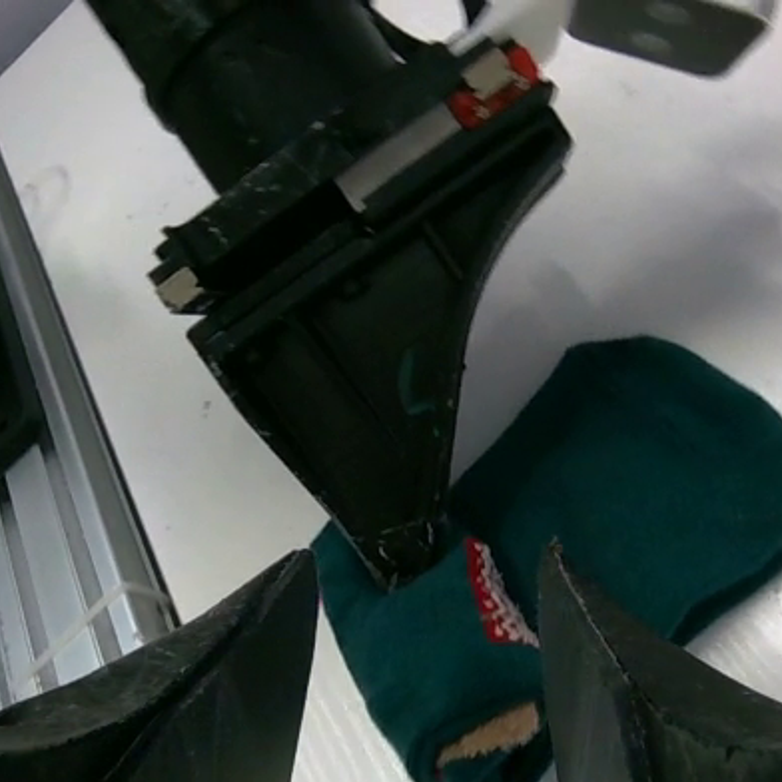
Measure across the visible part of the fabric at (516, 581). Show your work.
True size ≈ 12.8 cm
Edge pixels: (369, 713), (737, 385)
Apparent size = √((737 - 369)² + (713 - 385)²) = 493 px
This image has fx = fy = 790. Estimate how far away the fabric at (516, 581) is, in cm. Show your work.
Depth = focal length · true size / apparent size = 790 · 12.8 / 493 = 20.5 cm
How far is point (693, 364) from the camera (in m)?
0.217
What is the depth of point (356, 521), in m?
0.203
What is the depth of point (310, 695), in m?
0.238
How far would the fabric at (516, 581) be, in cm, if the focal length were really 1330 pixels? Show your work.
Depth = focal length · true size / apparent size = 1330 · 12.8 / 493 = 34.5 cm
